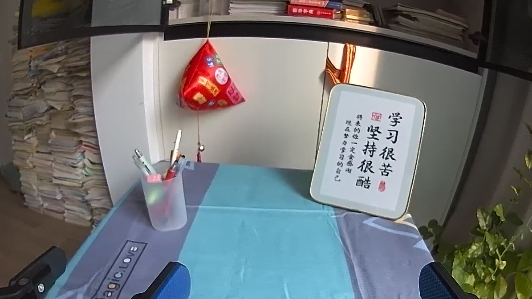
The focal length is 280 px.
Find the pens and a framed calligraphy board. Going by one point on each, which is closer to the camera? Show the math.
Pens: at (176, 144), depth ≈ 40.1 cm
Framed calligraphy board: at (368, 151), depth ≈ 50.7 cm
Depths: 40.1 < 50.7
Closer: pens
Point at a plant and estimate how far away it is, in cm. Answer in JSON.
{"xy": [504, 258], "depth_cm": 50.3}
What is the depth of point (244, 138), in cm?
83.5
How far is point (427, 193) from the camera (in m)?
0.93
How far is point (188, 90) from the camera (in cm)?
59.6
